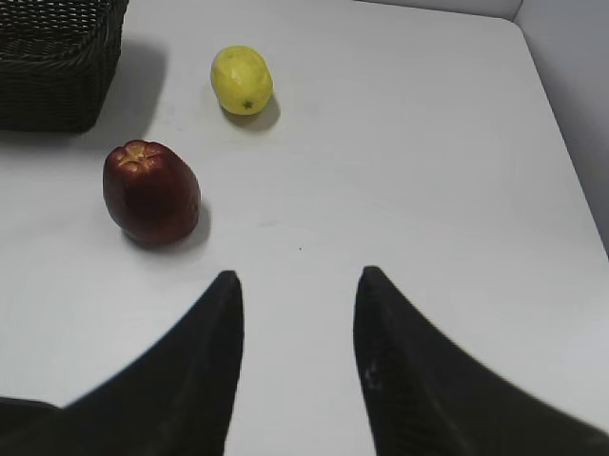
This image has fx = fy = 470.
Operator: Is the basket at (51, 66) nearer to the camera than the lemon at (242, 79), or the other way round?
Robot: the basket
Operator: Quick one: depth of the red apple at (150, 192)? Roughly is fine. Don't use digits.
Robot: thirty-seven centimetres
Operator: Tell me the distance between the camera and the spot at (314, 312). Roughly is fine. Don't use digits.
Robot: thirty-eight centimetres
Operator: How far is the spot at (500, 28) from me, looking through this camera? Roughly is fine. Don't use digits.
Robot: sixty-five centimetres
Operator: What depth would a depth sensor at the camera report for the spot at (114, 182)? Roughly is fine. Don't use digits.
Robot: thirty-seven centimetres
Operator: Is the spot at (277, 351) more than 10 centimetres from where the picture was taken? Answer yes or no.
Robot: yes
